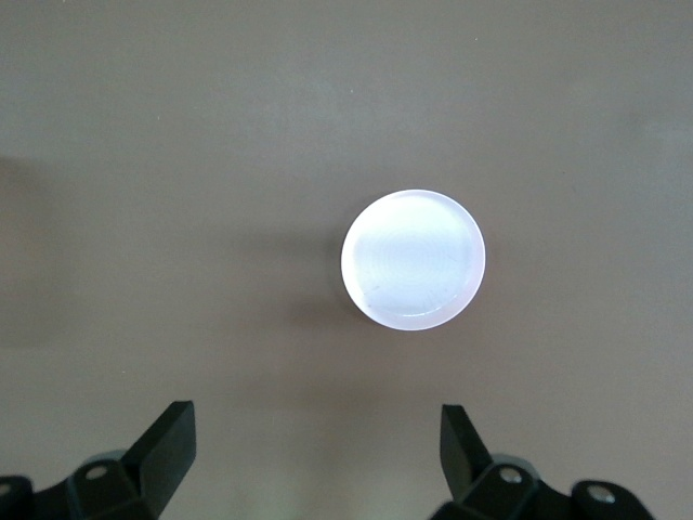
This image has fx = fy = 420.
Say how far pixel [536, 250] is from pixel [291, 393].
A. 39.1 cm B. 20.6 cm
A. 39.1 cm
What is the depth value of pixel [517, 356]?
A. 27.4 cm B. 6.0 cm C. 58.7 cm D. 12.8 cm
C. 58.7 cm
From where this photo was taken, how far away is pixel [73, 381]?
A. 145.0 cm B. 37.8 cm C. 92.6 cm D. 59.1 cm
D. 59.1 cm
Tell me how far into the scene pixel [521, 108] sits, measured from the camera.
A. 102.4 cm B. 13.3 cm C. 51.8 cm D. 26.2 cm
C. 51.8 cm
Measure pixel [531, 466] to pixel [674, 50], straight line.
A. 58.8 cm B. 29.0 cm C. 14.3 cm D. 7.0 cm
A. 58.8 cm
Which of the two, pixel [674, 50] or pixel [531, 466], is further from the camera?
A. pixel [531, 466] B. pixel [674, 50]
A. pixel [531, 466]
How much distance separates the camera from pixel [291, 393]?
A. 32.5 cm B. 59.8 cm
B. 59.8 cm
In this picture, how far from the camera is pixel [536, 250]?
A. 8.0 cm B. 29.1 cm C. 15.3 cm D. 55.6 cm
D. 55.6 cm
